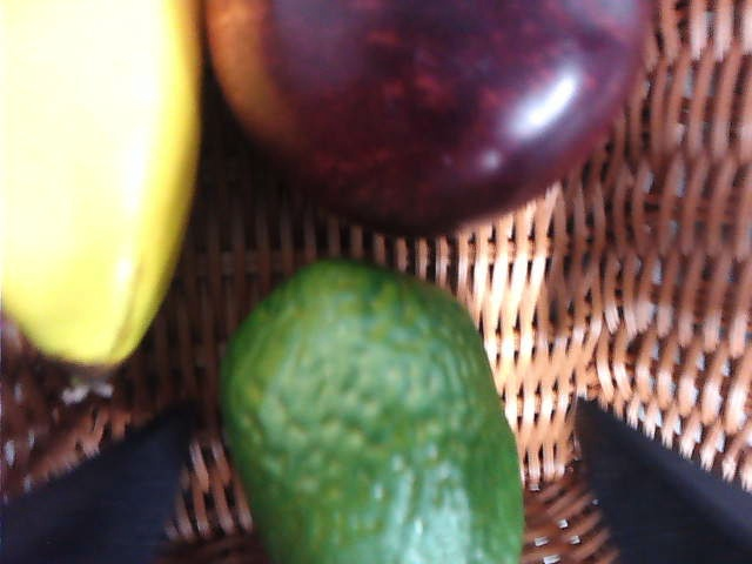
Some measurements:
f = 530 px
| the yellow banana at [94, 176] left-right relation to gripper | left |
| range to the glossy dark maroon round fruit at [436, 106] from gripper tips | 2.9 in |
